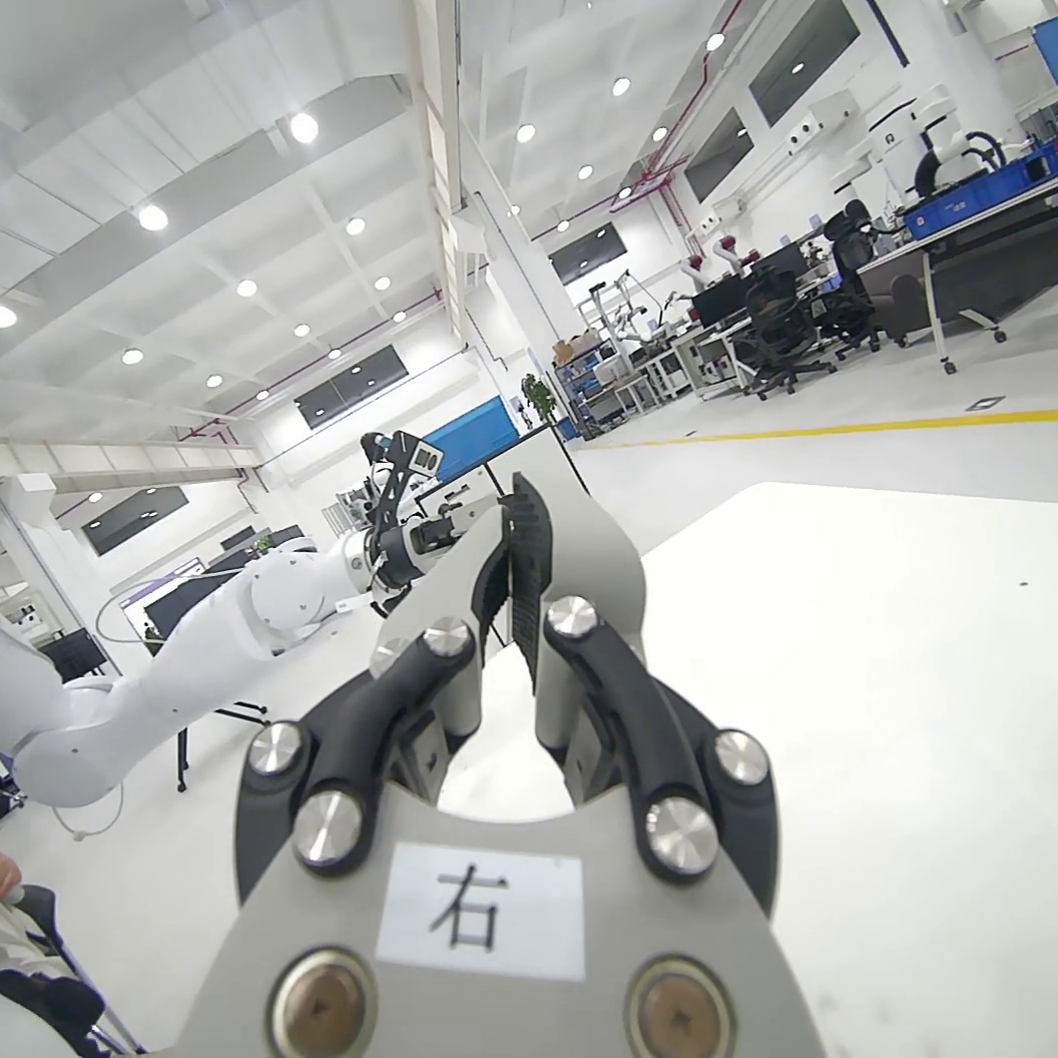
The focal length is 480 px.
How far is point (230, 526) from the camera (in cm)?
607.9
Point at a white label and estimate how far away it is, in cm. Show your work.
Pixel: (456, 909)
Opposite edges: (384, 902), (583, 920)
Span in the image = √((583 - 384)² + (920 - 902)²) = 200 px
True span ≈ 2.2 cm
Distance = focal length · true span / span in the image = 480 · 2.2 / 200 = 5.3 cm
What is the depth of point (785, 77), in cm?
496.0
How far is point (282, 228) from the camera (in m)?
4.421
